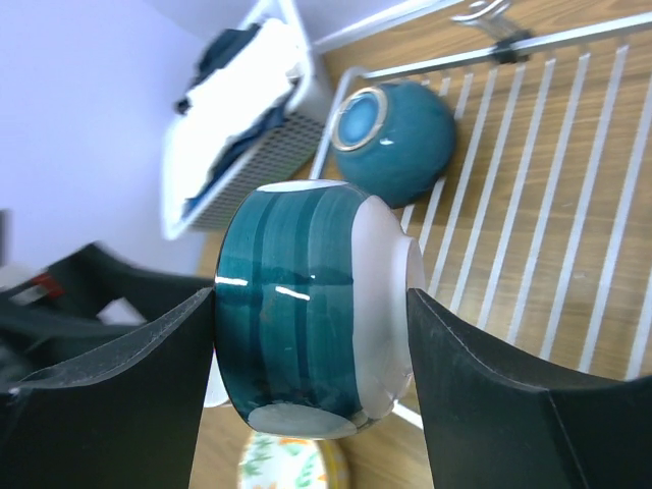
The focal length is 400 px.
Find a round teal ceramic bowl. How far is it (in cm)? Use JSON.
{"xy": [318, 265], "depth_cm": 13.2}
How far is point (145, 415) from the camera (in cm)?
8.9
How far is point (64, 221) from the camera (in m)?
0.646
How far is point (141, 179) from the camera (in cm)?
71.6
